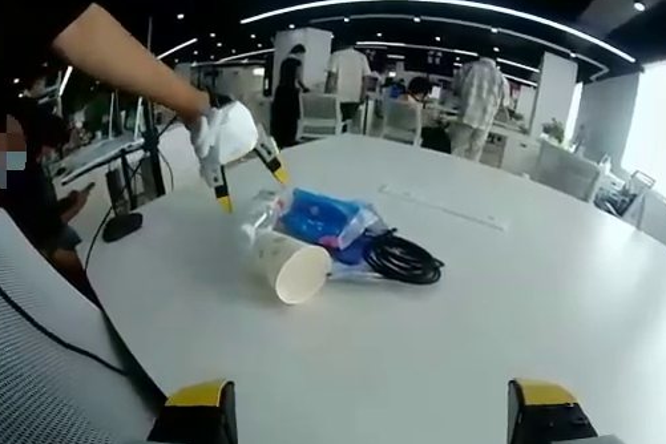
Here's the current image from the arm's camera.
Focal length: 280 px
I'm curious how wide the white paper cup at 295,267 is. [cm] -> about 8.5cm
